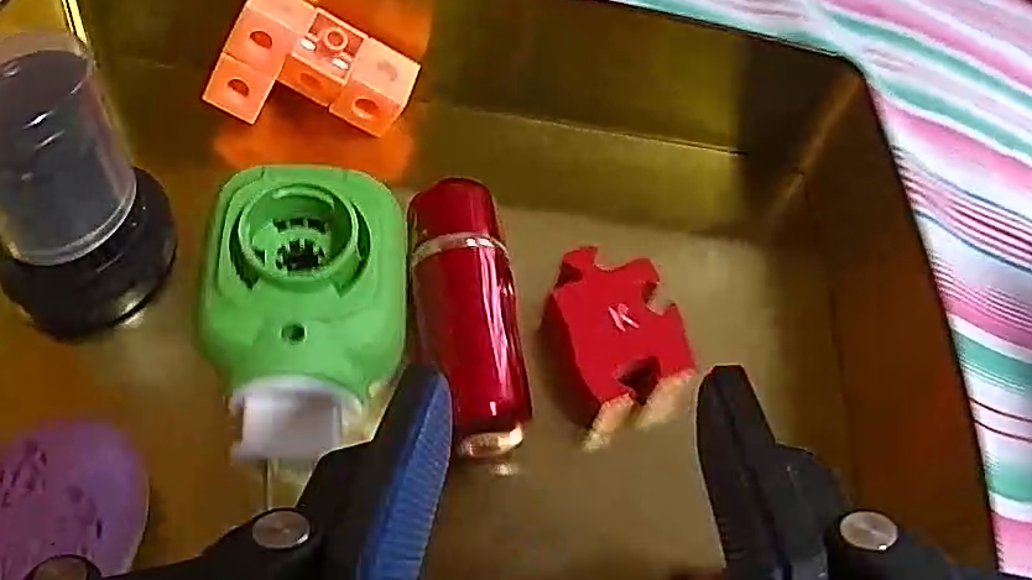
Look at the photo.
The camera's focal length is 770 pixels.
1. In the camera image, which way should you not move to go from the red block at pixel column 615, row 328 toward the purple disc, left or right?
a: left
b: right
b
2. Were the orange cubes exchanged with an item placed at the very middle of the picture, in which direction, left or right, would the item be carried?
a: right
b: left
b
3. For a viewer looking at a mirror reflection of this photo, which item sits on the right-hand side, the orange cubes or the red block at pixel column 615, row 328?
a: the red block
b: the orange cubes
b
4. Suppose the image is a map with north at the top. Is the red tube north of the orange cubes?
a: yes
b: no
b
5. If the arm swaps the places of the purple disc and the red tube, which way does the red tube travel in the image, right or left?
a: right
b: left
b
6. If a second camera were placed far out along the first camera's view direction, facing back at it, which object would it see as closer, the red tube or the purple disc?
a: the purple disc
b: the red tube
b
